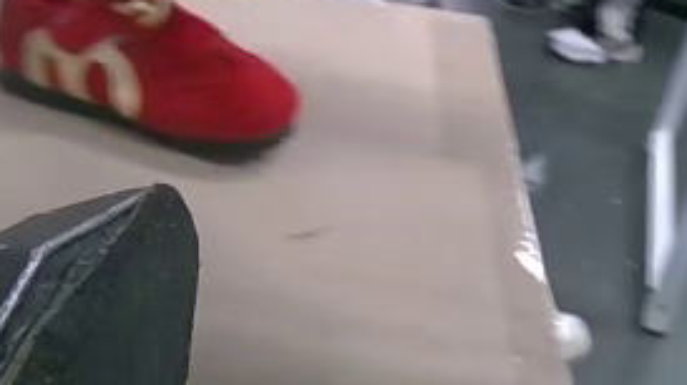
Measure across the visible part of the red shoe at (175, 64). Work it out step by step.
True size ≈ 14.9 cm
Endpoints: (2, 6), (297, 106)
Size in the image = √((297 - 2)² + (106 - 6)²) = 311 px
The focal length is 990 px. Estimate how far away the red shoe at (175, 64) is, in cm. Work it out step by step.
Distance = focal length × true size / size in the image = 990 × 14.9 / 311 = 47.4 cm
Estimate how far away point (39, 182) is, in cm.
42.5
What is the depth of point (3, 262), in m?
0.072
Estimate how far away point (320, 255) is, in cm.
42.1
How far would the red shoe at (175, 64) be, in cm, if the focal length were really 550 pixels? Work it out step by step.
Distance = focal length × true size / size in the image = 550 × 14.9 / 311 = 26.4 cm
